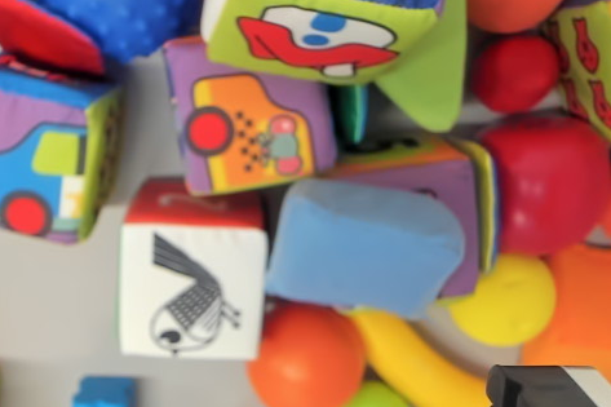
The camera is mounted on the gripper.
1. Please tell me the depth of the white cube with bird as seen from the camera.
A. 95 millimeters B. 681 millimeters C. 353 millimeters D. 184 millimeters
C. 353 millimeters
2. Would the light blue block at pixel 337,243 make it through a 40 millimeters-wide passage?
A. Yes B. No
B. No
